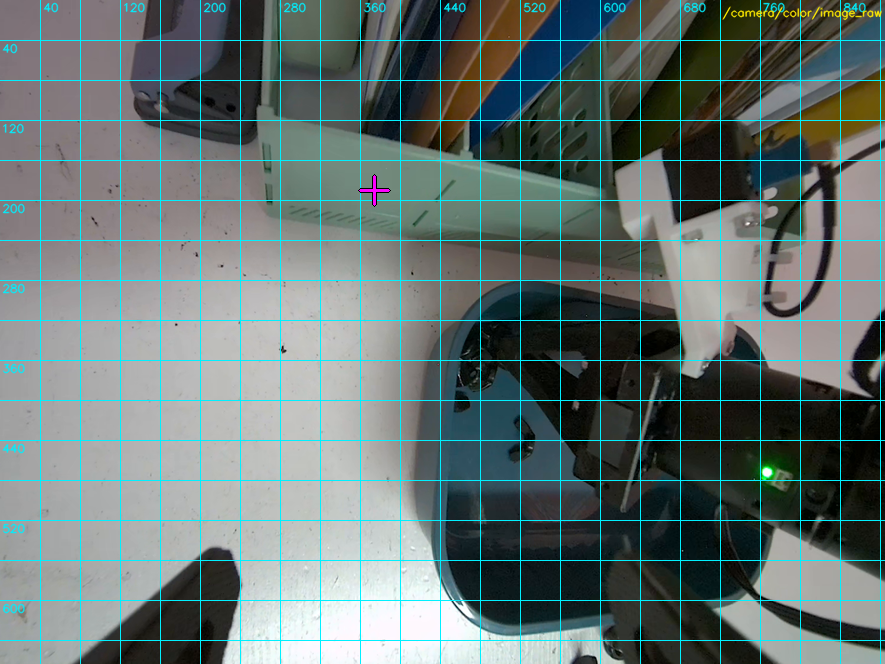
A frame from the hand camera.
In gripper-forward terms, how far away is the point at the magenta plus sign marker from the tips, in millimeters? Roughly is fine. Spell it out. one hundred thirty-nine millimetres
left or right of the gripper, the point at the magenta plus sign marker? left
